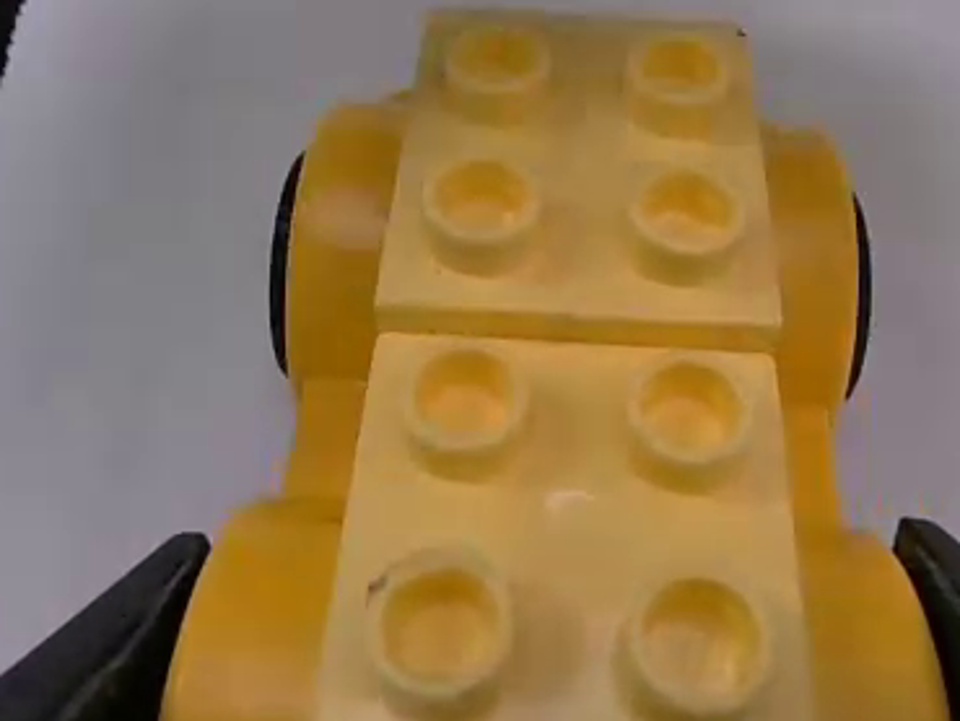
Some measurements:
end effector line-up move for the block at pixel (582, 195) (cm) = right 0.2; up 3.6
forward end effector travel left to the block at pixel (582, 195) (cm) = 0.8
